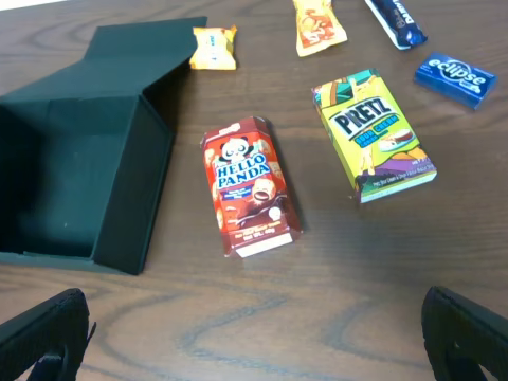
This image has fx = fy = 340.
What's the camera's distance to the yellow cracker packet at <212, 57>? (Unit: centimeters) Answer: 46.9 cm, roughly.
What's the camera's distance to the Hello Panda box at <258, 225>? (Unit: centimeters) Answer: 32.6 cm, roughly.
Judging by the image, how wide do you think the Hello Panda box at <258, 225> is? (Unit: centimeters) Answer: It measures about 7.9 cm.
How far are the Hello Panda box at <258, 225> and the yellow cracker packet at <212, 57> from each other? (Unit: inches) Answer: Just about 10.4 in.
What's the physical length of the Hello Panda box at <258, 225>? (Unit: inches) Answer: Roughly 5.6 in at its longest.
